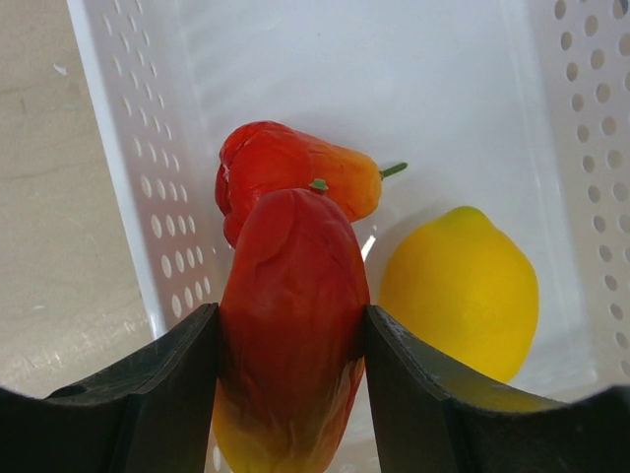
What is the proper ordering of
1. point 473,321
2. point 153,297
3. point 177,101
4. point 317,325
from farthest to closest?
1. point 177,101
2. point 473,321
3. point 153,297
4. point 317,325

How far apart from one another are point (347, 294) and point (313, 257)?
1.5 cm

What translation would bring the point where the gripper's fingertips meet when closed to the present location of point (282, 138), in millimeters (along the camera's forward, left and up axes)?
(27, 6, 68)

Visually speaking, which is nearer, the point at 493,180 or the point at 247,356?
the point at 247,356

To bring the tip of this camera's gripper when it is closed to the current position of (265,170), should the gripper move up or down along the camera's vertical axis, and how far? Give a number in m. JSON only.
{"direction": "up", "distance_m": 0.054}

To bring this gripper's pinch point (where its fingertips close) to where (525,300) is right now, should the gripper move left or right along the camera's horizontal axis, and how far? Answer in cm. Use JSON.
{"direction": "right", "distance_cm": 9.0}

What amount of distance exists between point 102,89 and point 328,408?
0.12 metres

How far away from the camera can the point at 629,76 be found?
0.18 m

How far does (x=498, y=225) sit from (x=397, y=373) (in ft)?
0.56

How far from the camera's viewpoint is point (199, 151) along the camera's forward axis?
8.49 inches

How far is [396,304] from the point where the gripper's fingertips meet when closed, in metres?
0.06

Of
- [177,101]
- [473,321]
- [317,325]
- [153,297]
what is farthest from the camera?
[177,101]

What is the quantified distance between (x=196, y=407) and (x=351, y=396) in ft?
0.15

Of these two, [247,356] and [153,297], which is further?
[153,297]

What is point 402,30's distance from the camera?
222 mm

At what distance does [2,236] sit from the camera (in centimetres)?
21.4

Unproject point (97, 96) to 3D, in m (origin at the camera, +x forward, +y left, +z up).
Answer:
(0.133, 0.069, 0.045)

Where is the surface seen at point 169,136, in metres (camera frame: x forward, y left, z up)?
(0.196, 0.068, 0.046)

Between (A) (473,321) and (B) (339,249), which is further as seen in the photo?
(A) (473,321)

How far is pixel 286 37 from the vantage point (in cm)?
21.8

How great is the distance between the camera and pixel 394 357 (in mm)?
96

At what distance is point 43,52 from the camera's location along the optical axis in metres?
0.21

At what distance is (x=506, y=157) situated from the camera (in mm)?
229

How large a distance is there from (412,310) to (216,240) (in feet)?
0.34

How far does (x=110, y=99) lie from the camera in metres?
0.14

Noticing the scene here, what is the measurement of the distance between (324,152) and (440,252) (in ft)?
0.21

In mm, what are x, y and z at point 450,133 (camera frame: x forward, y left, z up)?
(226, -70, 54)
